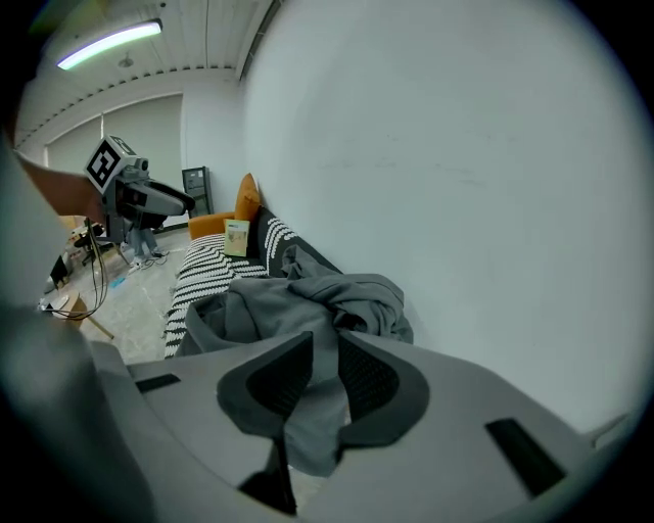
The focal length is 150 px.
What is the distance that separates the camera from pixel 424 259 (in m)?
0.283

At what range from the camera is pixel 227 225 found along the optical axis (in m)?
0.948

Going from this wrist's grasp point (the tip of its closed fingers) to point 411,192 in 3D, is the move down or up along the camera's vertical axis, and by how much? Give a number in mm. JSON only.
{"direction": "up", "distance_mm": 186}

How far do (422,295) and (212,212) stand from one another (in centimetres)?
320.8

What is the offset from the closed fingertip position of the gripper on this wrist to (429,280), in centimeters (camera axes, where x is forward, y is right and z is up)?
(17.4, 21.2, 1.0)

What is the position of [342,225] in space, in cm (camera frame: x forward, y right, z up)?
(46.4, 4.2, 10.5)

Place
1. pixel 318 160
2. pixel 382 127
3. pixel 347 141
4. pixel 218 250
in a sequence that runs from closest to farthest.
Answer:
pixel 382 127 < pixel 347 141 < pixel 318 160 < pixel 218 250

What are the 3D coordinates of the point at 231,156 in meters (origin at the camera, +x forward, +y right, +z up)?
(2.078, -1.655, 1.745)

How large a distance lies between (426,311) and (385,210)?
242 mm

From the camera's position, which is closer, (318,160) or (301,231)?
(318,160)

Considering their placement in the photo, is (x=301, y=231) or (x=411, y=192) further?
(x=301, y=231)

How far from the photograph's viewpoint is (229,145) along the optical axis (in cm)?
197.7

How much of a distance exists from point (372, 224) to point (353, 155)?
0.643ft

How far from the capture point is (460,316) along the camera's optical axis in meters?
0.234

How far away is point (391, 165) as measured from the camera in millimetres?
290

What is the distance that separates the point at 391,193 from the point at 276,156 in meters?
0.847

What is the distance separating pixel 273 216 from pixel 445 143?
2.986 feet

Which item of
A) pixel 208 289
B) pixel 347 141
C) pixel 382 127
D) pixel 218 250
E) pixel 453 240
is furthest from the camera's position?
pixel 218 250

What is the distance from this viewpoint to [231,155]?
2.072 meters

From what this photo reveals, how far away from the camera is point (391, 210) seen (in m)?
0.320

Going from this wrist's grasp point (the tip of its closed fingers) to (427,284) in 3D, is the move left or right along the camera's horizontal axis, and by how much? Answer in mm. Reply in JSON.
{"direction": "right", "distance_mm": 211}

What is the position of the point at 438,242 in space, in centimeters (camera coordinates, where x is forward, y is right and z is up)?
(25.2, 20.5, 3.1)

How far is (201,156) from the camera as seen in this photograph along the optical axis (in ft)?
6.118

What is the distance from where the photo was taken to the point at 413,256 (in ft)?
0.992

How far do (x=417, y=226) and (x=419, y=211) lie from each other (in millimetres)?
29

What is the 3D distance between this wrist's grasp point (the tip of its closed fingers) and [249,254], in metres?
1.072
